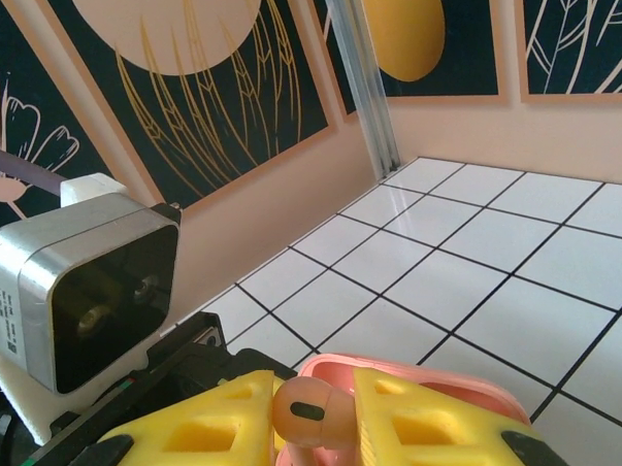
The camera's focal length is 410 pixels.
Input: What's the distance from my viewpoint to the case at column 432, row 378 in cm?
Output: 9.9
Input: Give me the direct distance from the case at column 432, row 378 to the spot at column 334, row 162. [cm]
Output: 66.6
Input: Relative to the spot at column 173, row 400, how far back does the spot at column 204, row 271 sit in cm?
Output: 50.5
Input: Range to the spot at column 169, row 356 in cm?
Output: 15.1
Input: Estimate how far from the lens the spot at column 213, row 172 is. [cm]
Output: 62.3
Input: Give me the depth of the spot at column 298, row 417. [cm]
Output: 8.5
